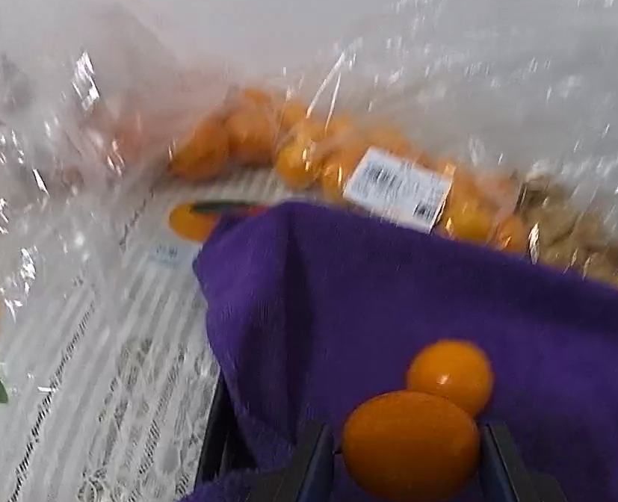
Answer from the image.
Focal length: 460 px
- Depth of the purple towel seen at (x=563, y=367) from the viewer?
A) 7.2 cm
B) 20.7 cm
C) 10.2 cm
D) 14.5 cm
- B)
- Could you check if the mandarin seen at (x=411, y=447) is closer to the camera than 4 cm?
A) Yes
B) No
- B)
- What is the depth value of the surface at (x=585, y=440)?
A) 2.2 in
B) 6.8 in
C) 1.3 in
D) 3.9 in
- B)
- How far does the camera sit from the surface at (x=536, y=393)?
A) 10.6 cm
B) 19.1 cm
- B)
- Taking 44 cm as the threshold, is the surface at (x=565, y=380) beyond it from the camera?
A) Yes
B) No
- B)
